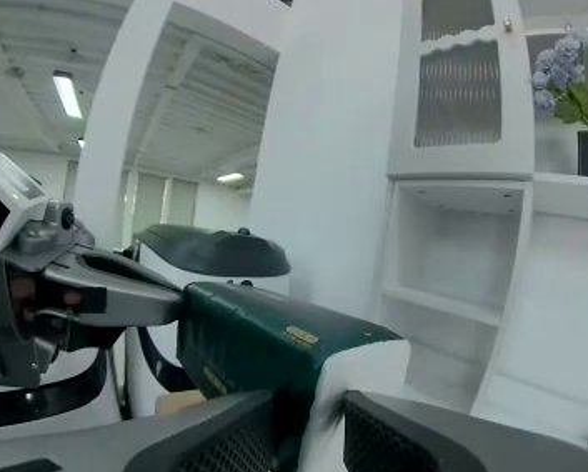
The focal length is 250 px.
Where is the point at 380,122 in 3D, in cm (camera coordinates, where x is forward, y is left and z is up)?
(89.0, -31.9, 43.5)

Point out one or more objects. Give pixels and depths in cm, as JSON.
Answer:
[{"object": "pack", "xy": [262, 341], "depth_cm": 10.7}]

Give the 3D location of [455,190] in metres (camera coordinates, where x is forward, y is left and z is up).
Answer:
(0.462, -0.332, 0.100)

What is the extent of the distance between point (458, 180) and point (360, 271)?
520 mm

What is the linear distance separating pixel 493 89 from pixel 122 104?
1460 millimetres

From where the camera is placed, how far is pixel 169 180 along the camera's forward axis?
5.693 metres

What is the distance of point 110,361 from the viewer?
2.227ft

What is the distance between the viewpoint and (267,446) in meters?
0.091

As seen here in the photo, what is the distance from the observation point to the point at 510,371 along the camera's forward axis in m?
0.450

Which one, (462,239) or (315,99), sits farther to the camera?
(315,99)

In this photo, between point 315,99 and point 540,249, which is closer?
point 540,249

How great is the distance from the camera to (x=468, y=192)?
449 millimetres

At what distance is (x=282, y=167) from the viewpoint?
4.527 ft

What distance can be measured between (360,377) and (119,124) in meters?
1.462

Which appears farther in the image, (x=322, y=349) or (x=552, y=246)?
(x=552, y=246)

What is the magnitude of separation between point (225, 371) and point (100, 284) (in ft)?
0.357

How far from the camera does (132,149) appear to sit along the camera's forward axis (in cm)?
430.2

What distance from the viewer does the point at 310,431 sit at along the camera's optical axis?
0.087 metres
